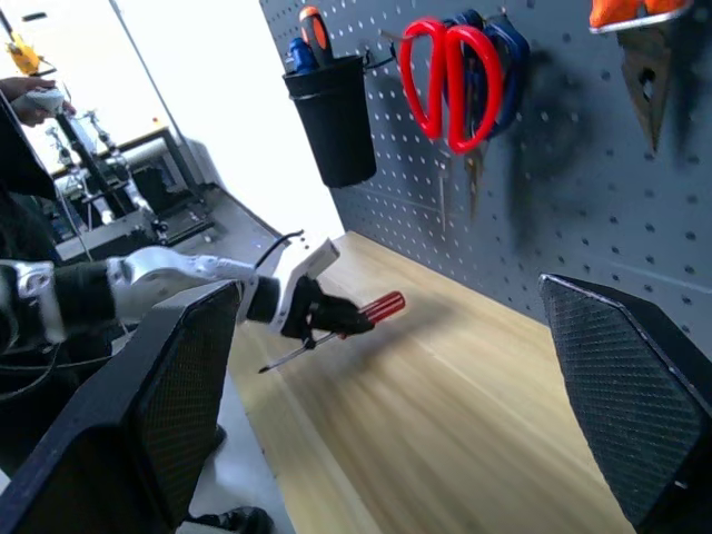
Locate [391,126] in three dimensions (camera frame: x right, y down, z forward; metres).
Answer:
(0.045, -0.157, 0.490)

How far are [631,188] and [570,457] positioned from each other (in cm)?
19.3

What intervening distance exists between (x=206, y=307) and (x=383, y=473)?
1.063 feet

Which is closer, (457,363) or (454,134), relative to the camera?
(454,134)

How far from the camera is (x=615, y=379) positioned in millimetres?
75

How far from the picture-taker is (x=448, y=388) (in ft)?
1.341

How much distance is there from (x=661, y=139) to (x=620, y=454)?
0.791ft

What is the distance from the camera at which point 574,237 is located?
340 millimetres

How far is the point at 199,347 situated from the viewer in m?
0.078

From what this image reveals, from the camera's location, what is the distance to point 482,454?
34.0cm

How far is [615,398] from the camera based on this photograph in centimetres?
7.5

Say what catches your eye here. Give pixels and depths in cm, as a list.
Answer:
- thin steel shaft (293, 354): 53.6 cm

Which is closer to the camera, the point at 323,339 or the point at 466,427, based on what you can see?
the point at 466,427

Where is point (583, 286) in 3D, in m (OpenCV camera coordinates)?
(0.047, 0.004, 0.087)

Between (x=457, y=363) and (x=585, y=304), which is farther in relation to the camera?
(x=457, y=363)

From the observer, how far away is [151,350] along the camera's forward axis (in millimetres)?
67

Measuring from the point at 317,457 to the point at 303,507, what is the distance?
0.152 ft

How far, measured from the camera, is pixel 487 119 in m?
0.292
